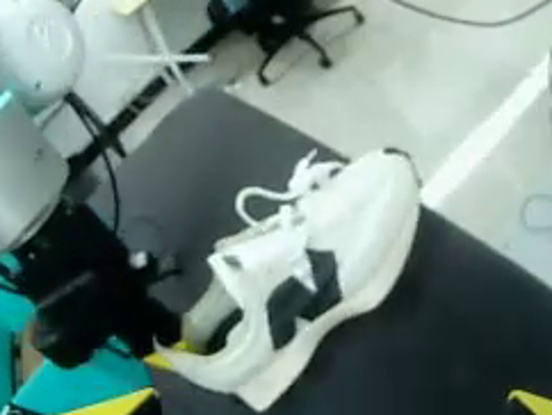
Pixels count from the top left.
Measure the width of the shoe @ (x=313, y=265) from the image. 5.6 in, roughly.
Work out how far the shoe @ (x=313, y=265) is from the camera's viewpoint. The shoe @ (x=313, y=265) sits about 16.4 in away.
Need the shoe @ (x=313, y=265)'s length. Approximately 9.9 in.
